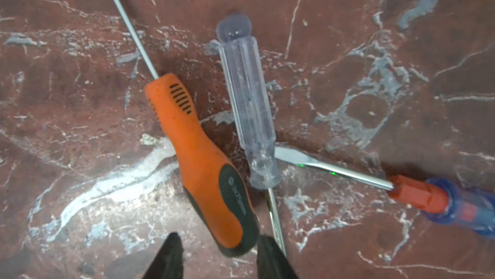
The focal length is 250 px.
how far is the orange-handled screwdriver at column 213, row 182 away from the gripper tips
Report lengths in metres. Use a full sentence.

From the end effector fingertips to the orange-handled screwdriver at column 213, row 182 it is 0.024 m.

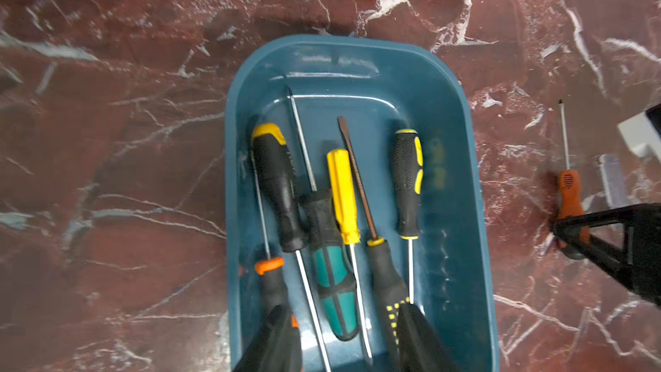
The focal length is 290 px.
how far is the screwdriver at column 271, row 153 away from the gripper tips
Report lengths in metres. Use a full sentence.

From the end effector fingertips to the screwdriver at column 271, row 153 it is 0.126 m.

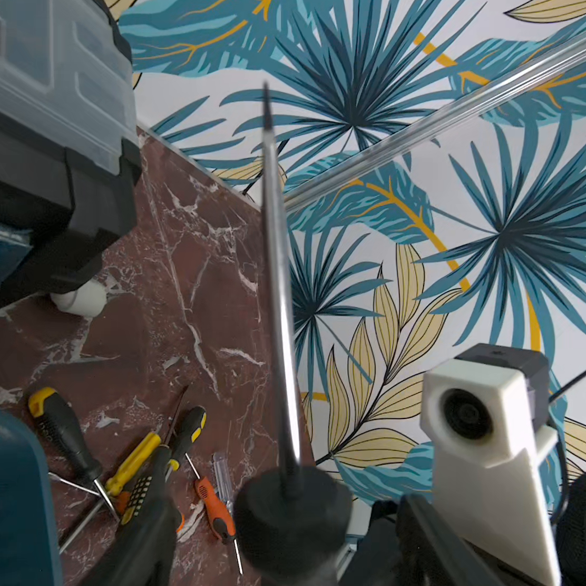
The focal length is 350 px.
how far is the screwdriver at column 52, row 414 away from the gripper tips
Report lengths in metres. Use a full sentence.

From the end effector fingertips to the screwdriver at column 52, row 414 it is 0.285 m.

